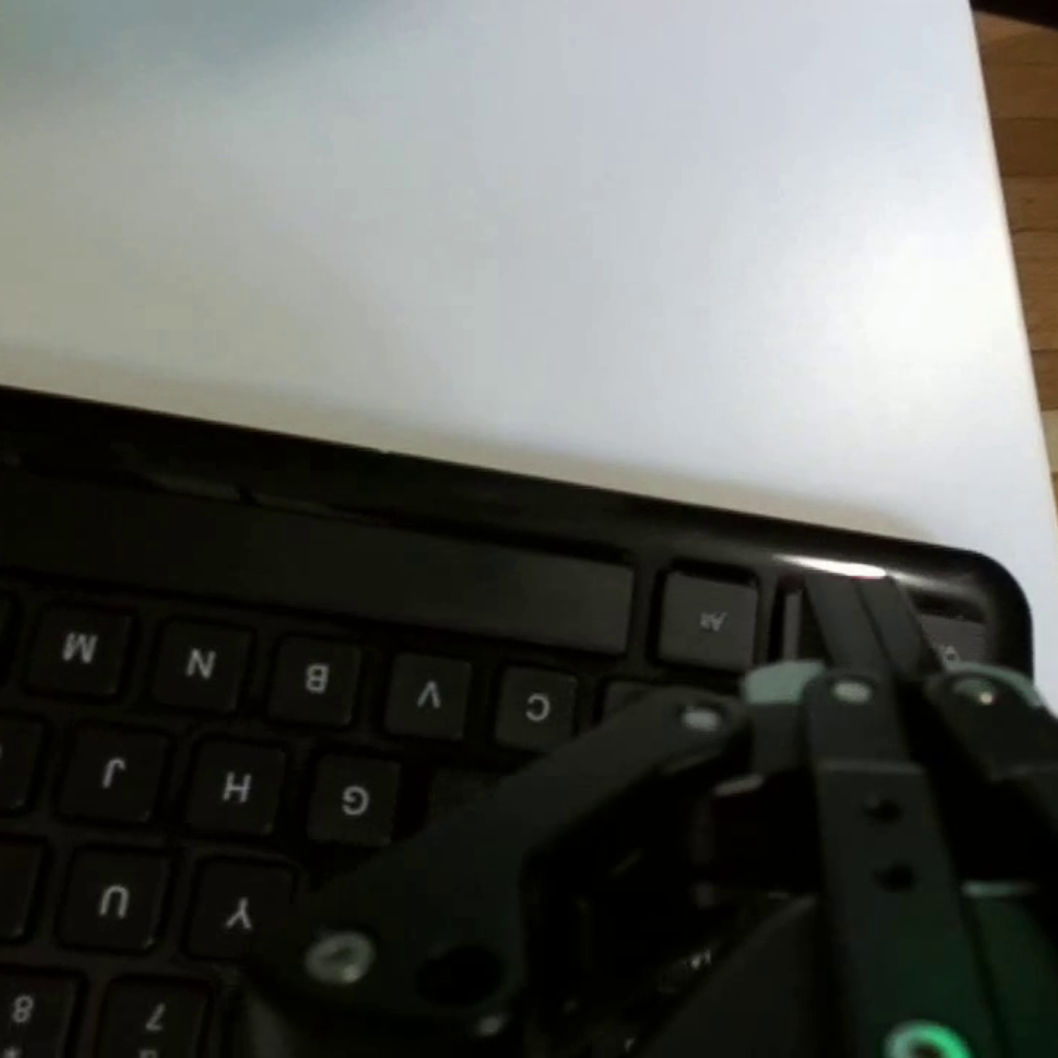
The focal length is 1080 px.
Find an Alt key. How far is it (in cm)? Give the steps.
Pixel: (709, 619)
Endpoints: (660, 616), (755, 626)
Apparent size = √((755 - 660)² + (626 - 616)²) = 96 px
Physical size ≈ 1.8 cm
Depth = focal length · physical size / apparent size = 1080 · 1.8 / 96 = 20.2 cm
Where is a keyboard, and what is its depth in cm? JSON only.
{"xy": [265, 669], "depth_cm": 18.6}
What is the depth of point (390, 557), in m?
0.193
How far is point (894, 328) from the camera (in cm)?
24.1
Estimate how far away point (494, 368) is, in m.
0.221
